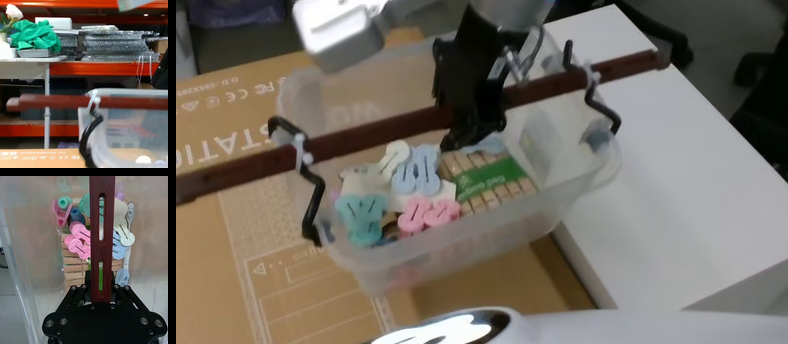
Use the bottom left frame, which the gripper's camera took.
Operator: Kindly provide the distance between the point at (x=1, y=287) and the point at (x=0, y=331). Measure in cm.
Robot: 38.6 cm.
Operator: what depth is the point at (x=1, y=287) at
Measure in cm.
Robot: 95.9 cm.
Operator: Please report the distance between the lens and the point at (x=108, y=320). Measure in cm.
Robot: 11.0 cm.
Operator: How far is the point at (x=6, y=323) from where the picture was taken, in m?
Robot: 1.056 m.
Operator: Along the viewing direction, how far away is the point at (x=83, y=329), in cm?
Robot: 10.3 cm.
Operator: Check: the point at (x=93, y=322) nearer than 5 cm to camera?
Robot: No.
